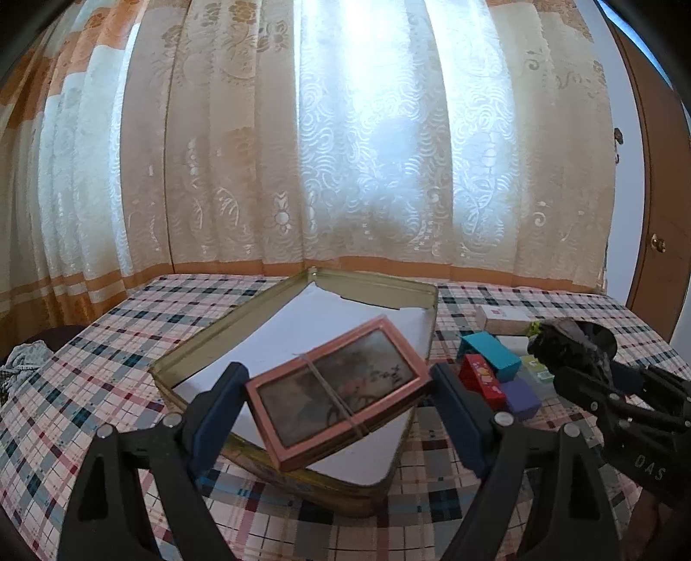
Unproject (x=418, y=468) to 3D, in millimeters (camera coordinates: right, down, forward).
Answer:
(58, 124, 154)

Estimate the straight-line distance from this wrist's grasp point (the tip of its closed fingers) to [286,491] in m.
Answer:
0.099

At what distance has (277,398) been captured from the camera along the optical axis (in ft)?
0.317

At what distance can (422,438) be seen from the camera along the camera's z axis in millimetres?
180

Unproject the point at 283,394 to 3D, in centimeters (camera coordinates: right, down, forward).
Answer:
(-2.1, 3.9, 9.8)

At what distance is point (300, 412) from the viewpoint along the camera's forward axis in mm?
93

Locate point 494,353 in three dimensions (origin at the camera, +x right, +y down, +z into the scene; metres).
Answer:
(0.157, 0.059, 0.229)

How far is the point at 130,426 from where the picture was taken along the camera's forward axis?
0.161 m

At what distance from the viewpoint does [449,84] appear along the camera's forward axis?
1.054 ft

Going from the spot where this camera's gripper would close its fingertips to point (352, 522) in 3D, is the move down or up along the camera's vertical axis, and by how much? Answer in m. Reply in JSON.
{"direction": "down", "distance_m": 0.104}

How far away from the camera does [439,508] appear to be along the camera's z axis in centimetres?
12.0

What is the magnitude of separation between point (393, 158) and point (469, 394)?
42.9cm

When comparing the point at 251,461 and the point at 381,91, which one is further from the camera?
the point at 381,91

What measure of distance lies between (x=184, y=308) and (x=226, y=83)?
416mm

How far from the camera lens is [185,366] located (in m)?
0.211

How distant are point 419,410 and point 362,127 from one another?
0.452 meters

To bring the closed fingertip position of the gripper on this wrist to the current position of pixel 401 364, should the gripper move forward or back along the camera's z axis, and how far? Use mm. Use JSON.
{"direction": "back", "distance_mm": 25}

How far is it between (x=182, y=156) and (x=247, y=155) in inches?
5.72

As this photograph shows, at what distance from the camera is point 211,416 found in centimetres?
7.4

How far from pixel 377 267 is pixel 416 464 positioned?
0.386 m

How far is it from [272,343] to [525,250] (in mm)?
505

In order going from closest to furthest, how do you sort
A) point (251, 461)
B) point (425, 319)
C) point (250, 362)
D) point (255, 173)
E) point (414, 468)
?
point (251, 461) < point (414, 468) < point (250, 362) < point (425, 319) < point (255, 173)

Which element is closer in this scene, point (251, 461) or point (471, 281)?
point (251, 461)

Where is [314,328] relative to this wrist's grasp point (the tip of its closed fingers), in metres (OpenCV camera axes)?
(-0.029, 0.006, 0.190)

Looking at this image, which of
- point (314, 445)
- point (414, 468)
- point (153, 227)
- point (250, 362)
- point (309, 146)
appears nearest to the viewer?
point (314, 445)

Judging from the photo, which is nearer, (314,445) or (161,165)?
(314,445)

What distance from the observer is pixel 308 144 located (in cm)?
38.2
